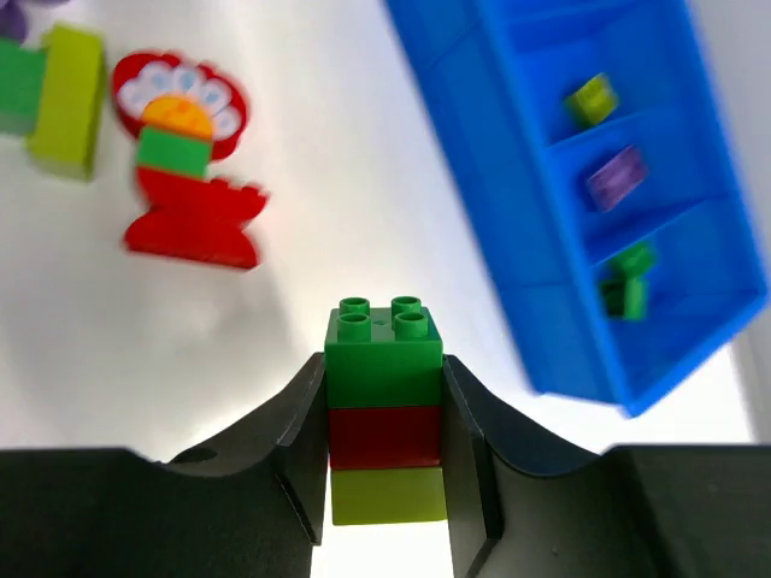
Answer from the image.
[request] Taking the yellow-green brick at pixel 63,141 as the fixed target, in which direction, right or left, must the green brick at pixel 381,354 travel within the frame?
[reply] Left
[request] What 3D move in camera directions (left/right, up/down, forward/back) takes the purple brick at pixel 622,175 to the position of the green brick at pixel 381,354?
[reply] 19.0 cm to the left, 11.4 cm down, 25.9 cm back
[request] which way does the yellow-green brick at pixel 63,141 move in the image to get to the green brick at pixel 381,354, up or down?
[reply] Down
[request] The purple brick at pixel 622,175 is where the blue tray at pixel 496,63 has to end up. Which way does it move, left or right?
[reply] Right
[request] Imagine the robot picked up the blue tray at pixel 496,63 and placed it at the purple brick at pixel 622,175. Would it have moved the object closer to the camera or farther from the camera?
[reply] Farther
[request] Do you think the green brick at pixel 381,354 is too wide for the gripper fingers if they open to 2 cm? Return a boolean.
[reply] True
